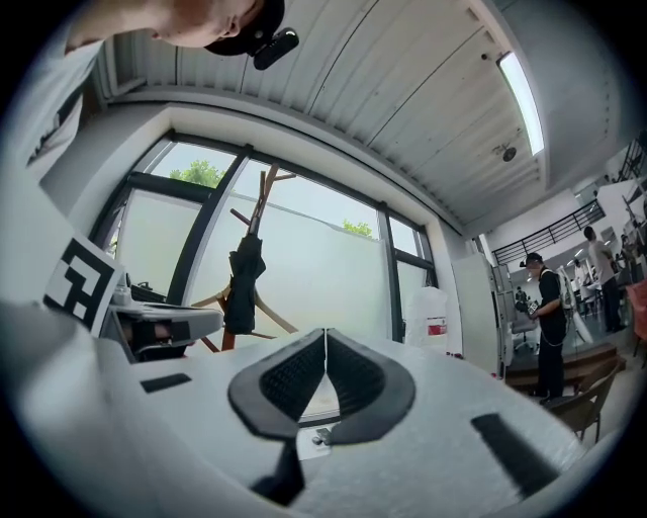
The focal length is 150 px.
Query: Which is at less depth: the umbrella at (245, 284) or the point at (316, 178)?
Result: the umbrella at (245, 284)
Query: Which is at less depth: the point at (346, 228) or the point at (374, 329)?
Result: the point at (374, 329)
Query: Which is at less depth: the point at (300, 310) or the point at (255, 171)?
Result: the point at (300, 310)
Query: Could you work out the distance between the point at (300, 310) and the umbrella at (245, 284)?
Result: 2.5 ft
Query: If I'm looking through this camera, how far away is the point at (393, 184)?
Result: 5.3 ft
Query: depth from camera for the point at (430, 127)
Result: 3.7 ft
